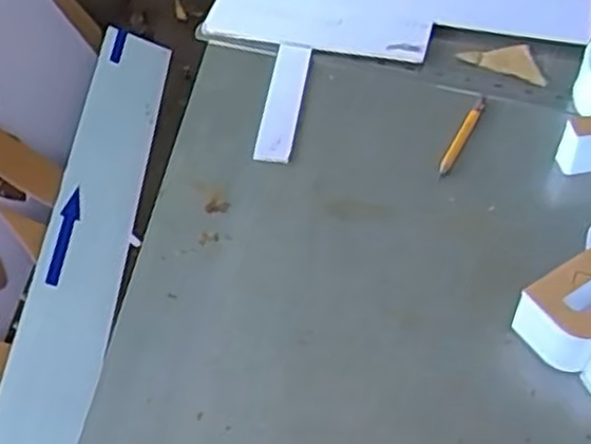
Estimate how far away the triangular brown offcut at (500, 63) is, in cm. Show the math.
Edge pixels: (455, 54), (546, 84)
True size across the view ~ 8.3 cm
Size in pixels = sqrt((546 - 455)**2 + (84 - 54)**2) = 96 px
Focal length ~ 770 px
Depth = focal length * true size / size in pixels = 770 * 8.3 / 96 = 66.6 cm
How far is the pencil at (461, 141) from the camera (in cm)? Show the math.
Edge pixels: (484, 97), (440, 175)
True size across the view ~ 7.1 cm
Size in pixels = sqrt((484 - 440)**2 + (175 - 97)**2) = 90 px
Depth = focal length * true size / size in pixels = 770 * 7.1 / 90 = 60.7 cm
